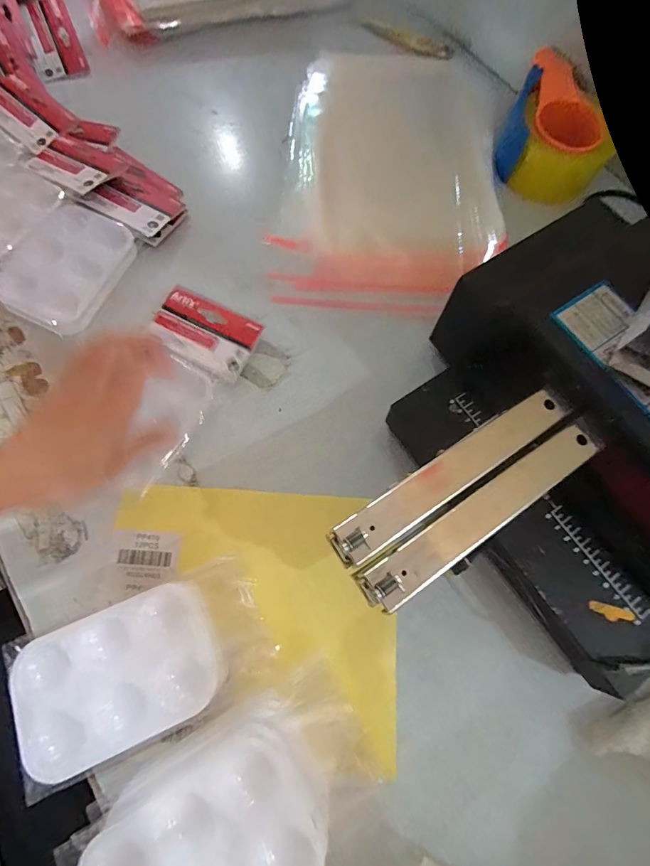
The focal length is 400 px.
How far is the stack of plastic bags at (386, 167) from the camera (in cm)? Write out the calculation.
Endpoints: (386, 54), (386, 311)
Actual size ≈ 30.5 cm
Size in the image = 311 − 54 = 257 px
Distance from the camera = focal length × actual size ÷ size in the image = 400 × 30.5 ÷ 257 = 47.5 cm
